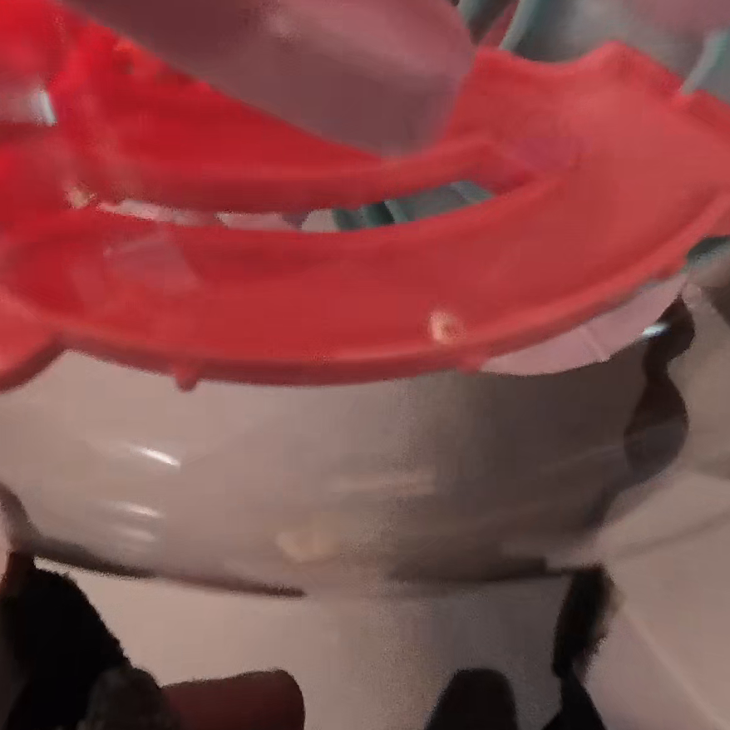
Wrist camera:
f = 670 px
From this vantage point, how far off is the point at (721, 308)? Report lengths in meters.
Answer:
The depth is 0.044 m.
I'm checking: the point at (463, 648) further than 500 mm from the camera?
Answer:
no
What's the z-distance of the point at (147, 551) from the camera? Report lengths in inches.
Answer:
Estimated at 2.5 in.
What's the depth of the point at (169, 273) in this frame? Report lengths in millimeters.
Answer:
Roughly 51 mm from the viewpoint.
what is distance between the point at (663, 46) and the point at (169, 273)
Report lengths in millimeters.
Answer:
That's roughly 40 mm.
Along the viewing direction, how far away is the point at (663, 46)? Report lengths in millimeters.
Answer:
It's about 49 mm away.
